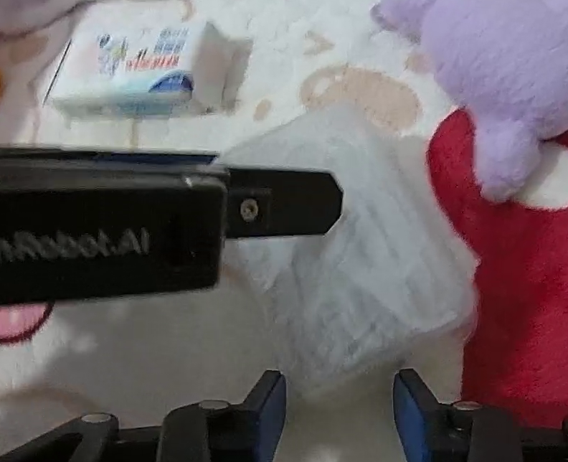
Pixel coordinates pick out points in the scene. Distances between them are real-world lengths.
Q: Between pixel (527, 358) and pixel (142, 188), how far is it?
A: Approximately 12.6 cm.
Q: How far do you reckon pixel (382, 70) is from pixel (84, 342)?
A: About 16.5 cm.
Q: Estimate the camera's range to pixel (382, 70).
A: The camera is 22.1 cm from pixel (382, 70).
